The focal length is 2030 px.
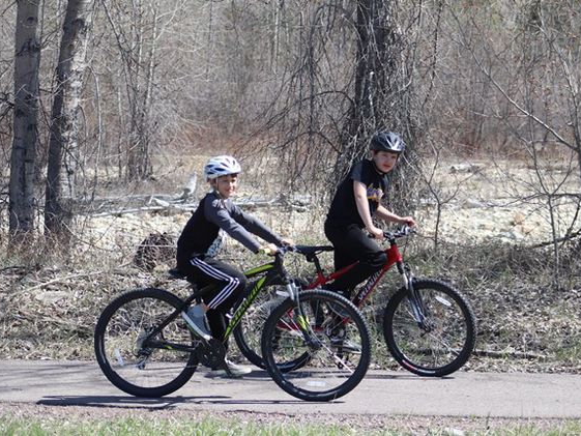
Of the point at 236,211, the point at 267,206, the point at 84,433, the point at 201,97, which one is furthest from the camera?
the point at 201,97

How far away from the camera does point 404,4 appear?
845 inches

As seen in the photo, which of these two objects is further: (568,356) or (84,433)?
(568,356)

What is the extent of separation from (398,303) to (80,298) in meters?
4.99

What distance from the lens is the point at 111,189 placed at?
3580 centimetres

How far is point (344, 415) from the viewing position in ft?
44.3

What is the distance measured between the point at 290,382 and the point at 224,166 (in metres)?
1.65

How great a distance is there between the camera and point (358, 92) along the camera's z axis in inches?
848

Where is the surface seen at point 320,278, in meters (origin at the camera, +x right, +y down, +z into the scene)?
(0.23, 0.46, 15.65)

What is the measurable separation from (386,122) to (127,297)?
23.7 ft

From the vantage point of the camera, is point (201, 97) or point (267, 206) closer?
point (267, 206)

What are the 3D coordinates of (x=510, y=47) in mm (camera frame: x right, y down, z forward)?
(2349, -1829, 21694)

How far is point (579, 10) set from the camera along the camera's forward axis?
71.8 feet

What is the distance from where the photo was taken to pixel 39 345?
1779 cm

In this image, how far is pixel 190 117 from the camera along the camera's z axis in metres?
48.9

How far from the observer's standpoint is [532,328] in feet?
58.4

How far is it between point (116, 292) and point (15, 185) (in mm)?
3908

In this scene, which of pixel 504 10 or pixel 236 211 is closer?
pixel 236 211

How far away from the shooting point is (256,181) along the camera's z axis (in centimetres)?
2384

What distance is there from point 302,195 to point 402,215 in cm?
203

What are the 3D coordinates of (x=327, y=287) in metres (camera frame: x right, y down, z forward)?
(0.29, 0.54, 15.85)

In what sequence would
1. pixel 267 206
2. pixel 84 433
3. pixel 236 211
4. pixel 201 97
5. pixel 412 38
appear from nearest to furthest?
1. pixel 84 433
2. pixel 236 211
3. pixel 412 38
4. pixel 267 206
5. pixel 201 97

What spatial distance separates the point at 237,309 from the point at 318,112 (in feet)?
24.6
